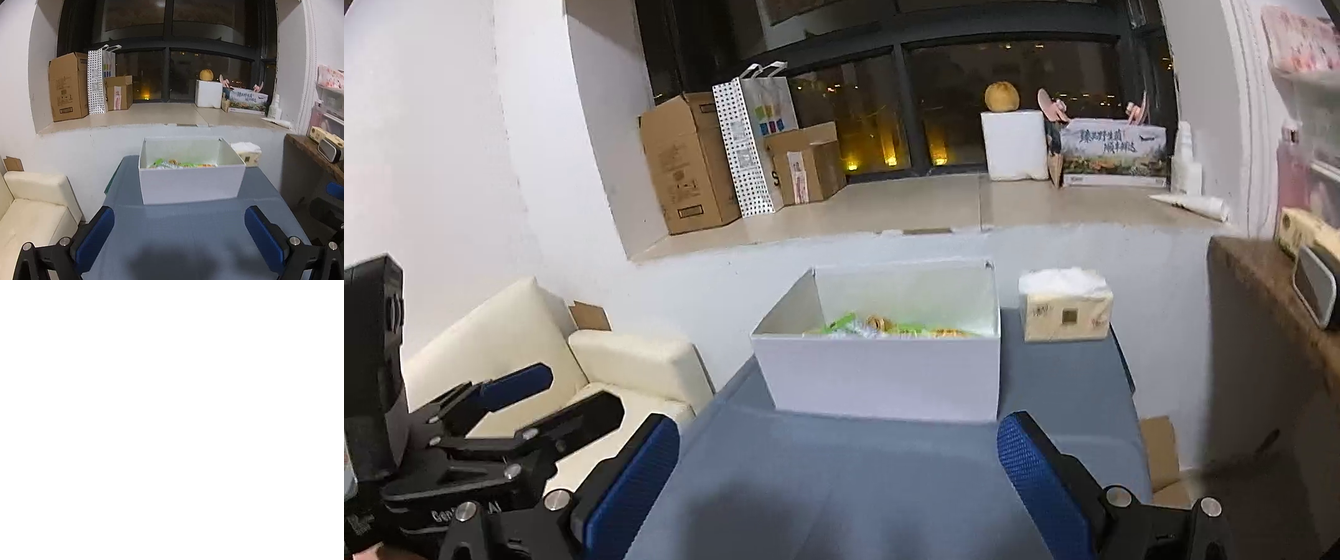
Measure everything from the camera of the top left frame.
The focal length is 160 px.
depth from camera for the surface at (166, 191)
Answer:
40.0 centimetres
Which of these is closer to the viewer: the white block at (208, 93) or the surface at (158, 170)?
Answer:
the surface at (158, 170)
Tell me whether the white open box at (191, 186) is closer to the camera than the blue-grey table at (183, 240). Yes or no?
Answer:
no
From where this photo was taken, how far away is the surface at (162, 225)?
Answer:
34.9 centimetres
